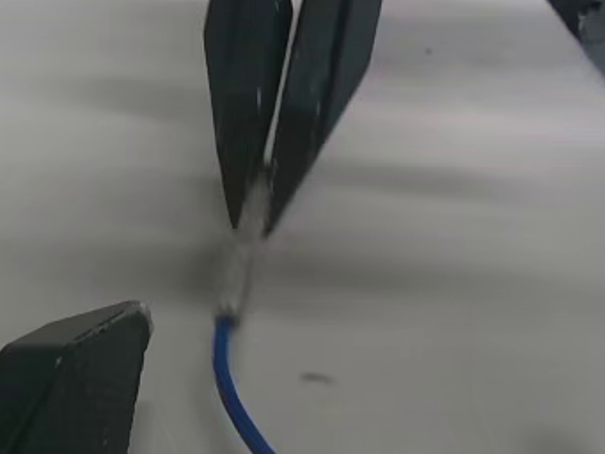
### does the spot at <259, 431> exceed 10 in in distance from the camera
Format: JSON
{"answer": false}

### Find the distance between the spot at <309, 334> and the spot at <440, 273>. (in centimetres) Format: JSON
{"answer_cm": 3.3}

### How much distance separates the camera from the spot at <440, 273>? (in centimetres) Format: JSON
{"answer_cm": 14.6}

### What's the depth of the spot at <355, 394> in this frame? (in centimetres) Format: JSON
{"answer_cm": 12.1}

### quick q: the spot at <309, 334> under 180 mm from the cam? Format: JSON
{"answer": true}

